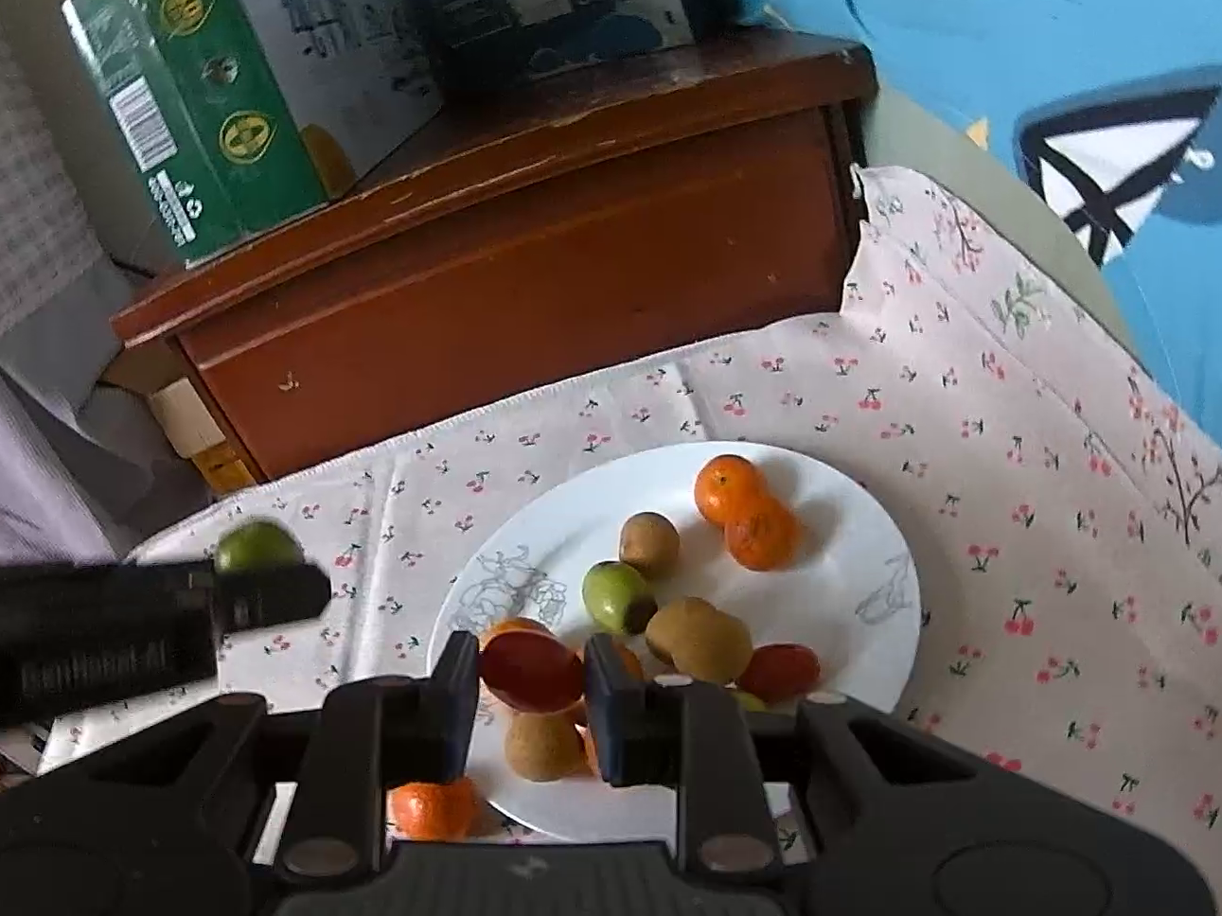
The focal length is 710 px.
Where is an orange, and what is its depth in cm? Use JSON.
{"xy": [728, 485], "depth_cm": 29.9}
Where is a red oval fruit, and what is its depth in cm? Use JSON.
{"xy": [528, 669], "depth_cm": 13.5}
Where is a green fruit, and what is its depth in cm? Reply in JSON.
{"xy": [618, 597], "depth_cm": 27.7}
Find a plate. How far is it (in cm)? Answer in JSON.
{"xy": [849, 597], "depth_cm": 25.6}
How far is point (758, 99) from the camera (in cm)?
32.5
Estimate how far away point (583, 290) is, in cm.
41.5
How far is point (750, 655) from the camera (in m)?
0.229
